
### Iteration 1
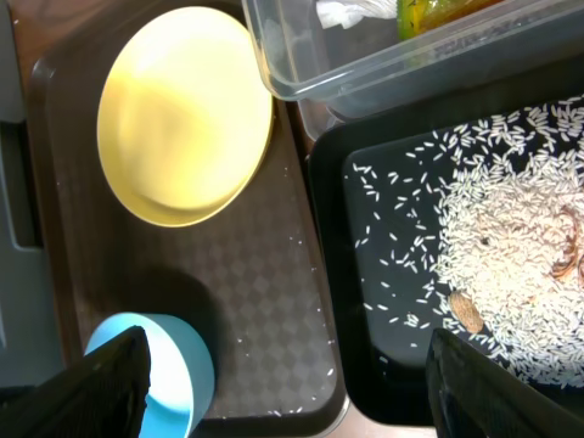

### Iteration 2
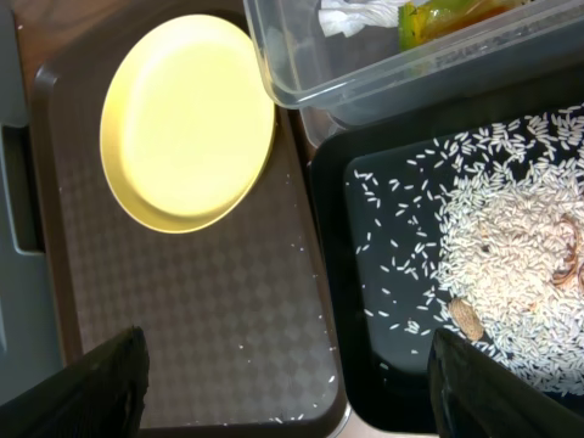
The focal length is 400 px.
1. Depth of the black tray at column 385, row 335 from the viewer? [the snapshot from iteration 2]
That's 28 centimeters.
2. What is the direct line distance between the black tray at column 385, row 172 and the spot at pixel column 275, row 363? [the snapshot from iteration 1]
About 17 centimeters, straight-line.
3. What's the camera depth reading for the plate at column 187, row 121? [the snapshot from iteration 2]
35 centimeters or so.
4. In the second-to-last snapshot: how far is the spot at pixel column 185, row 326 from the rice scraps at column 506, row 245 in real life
approx 26 centimeters
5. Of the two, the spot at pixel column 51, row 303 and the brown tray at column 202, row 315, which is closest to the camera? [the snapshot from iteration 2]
The brown tray at column 202, row 315, I think.
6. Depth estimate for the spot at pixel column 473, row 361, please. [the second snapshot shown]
Its depth is about 8 centimeters.
